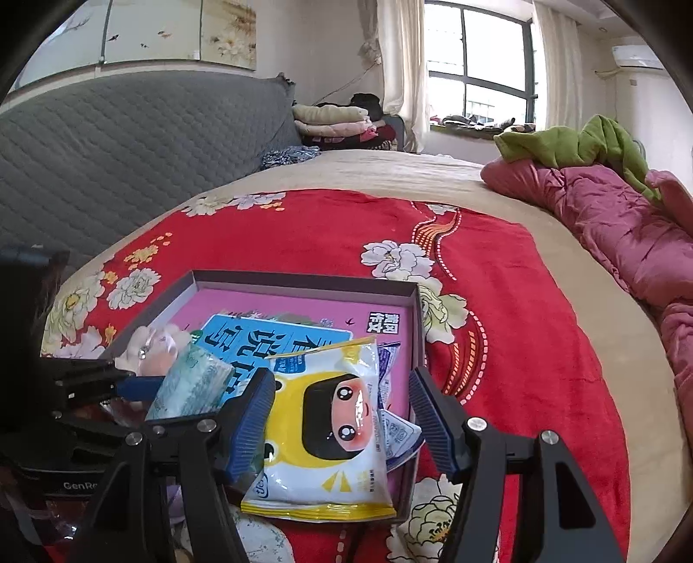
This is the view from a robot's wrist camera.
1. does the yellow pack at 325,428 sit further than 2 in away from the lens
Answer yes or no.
Yes.
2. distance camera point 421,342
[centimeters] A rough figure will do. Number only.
20
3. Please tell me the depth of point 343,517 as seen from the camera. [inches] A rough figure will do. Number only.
4
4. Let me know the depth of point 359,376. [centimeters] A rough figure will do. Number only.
15
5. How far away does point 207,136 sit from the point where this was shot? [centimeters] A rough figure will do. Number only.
81
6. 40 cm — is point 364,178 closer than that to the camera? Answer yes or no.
No.
